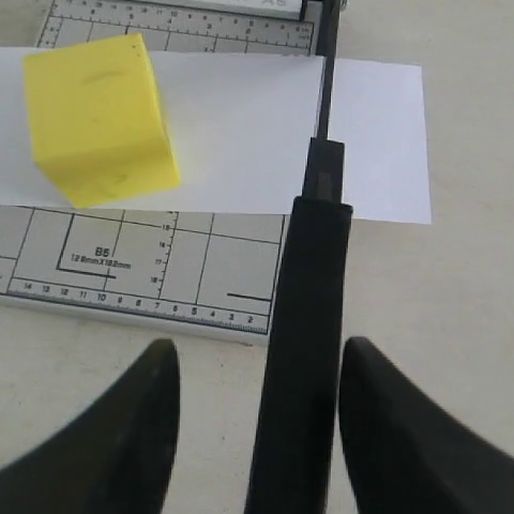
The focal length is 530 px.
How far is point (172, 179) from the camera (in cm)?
29.6
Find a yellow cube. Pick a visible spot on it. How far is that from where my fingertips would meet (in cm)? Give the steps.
Where the fingertips would meet: at (260, 374), depth ≈ 12.0 cm
Yellow cube: at (101, 147), depth ≈ 24.9 cm
Forward = object depth - fingertip depth = 24.9 - 12.0 = 12.9 cm
Right of the fingertips ≈ -7.5 cm
Down from the fingertips ≈ -7.3 cm
Distance = sqrt(forward^2 + right^2 + down^2) = sqrt(12.9^2 + (-7.5)^2 + (-7.3)^2) = 16.6 cm
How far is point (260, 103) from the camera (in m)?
0.325
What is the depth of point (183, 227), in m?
0.298
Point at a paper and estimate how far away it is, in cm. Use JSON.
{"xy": [241, 111], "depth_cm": 32.4}
